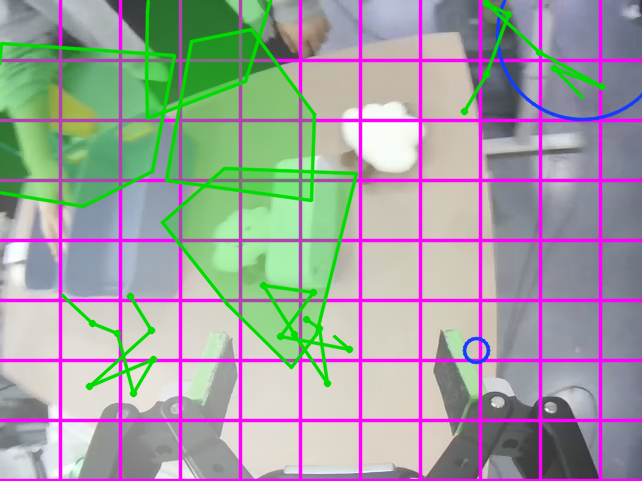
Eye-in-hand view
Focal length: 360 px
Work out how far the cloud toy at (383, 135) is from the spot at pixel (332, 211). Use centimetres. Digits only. 10.3
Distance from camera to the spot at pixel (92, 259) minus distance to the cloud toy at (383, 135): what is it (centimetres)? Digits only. 14.5
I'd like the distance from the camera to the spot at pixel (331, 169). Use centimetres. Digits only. 40.3
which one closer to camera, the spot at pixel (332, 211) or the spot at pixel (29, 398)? spot at pixel (332, 211)
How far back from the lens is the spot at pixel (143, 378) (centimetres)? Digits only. 47.9
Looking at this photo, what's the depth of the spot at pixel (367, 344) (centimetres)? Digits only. 37.3
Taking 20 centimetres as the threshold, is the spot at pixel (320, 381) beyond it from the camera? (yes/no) Yes.
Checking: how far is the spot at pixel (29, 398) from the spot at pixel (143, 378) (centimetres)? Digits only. 187.6
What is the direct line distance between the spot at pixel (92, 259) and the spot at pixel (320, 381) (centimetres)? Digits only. 42.9
